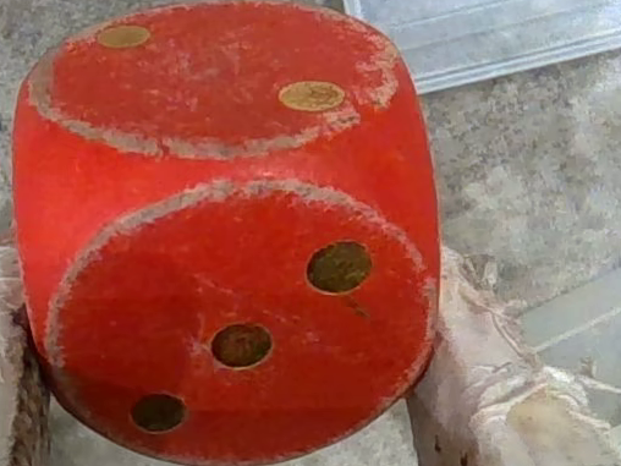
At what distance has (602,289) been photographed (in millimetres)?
517

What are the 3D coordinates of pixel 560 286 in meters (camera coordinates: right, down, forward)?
(0.154, 0.036, 0.536)

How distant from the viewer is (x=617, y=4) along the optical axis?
1.694 feet

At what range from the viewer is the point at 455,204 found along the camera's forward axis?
1.702 feet

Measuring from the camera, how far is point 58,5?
47.2cm

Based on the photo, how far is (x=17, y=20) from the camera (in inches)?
18.49

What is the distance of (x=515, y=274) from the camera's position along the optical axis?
1.738 ft

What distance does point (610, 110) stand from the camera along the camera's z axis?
20.74 inches

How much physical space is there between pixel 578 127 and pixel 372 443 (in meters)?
0.236

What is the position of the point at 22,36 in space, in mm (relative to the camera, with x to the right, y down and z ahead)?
(-178, -122, 471)

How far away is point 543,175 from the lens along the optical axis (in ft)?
1.725

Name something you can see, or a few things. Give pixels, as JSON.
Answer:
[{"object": "red die", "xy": [227, 223]}]
